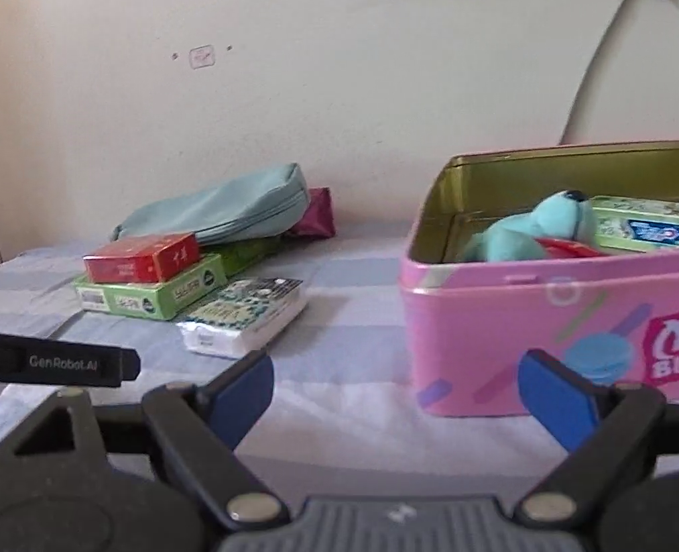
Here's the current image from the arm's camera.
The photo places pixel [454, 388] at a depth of 20.6cm.
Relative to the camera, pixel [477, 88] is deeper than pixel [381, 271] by 7.1cm.
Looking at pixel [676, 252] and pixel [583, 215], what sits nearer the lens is pixel [676, 252].
